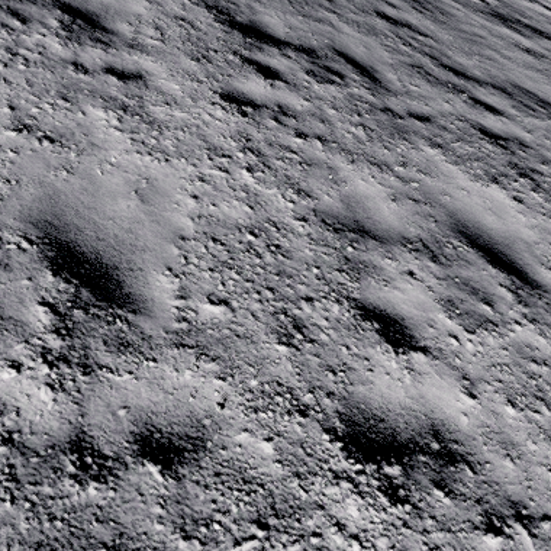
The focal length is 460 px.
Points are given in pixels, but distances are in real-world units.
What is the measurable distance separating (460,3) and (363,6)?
4.50 meters

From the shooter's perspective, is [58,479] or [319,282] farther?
[319,282]

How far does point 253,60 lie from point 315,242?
342 cm

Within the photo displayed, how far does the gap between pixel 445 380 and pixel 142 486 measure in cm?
234

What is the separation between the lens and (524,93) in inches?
349

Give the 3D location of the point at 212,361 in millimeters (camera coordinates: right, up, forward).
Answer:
(-421, -572, 3133)

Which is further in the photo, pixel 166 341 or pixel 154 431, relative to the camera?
pixel 166 341

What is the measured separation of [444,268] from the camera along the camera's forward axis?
4.55 meters

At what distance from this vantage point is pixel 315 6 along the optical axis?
8507mm

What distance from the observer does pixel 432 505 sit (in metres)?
2.96

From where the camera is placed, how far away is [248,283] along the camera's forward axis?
3.67m

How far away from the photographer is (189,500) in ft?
8.39

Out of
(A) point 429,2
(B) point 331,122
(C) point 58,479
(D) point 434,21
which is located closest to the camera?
(C) point 58,479

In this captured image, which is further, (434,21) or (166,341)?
(434,21)

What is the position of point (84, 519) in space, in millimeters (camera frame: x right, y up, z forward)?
(-946, -1209, 2360)

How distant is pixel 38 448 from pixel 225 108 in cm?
401

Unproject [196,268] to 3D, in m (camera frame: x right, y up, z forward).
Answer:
(-0.61, 0.06, 3.60)

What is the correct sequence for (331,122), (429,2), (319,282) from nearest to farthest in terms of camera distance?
(319,282) → (331,122) → (429,2)

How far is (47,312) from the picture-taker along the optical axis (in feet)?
9.84

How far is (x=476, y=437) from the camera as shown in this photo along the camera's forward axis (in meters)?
3.39

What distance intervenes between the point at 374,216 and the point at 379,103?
2648 millimetres

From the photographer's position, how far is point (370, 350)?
11.8ft

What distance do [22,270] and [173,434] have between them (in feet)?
4.98
